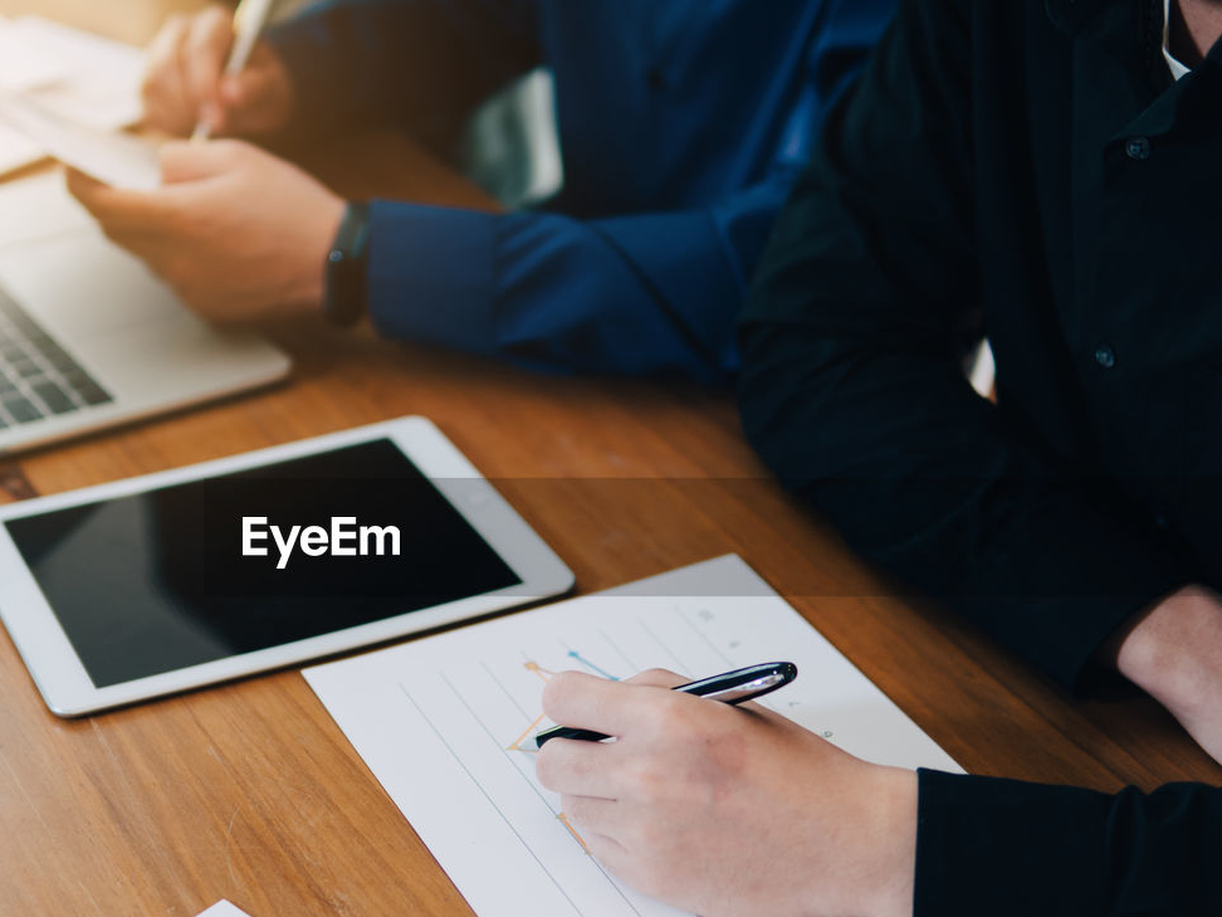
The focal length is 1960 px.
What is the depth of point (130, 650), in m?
0.819
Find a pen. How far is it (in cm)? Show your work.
Position in the image: (707, 687)
Endpoints: (536, 741), (796, 667)
Span in pixels = √((796 - 536)² + (741 - 667)²) = 270 px
Real span ≈ 10.3 cm
Distance = focal length × real span / span in pixels = 1960 × 10.3 / 270 = 74.8 cm
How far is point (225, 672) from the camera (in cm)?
81.0
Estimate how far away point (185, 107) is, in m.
1.269
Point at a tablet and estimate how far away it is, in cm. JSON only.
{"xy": [253, 562], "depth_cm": 87.5}
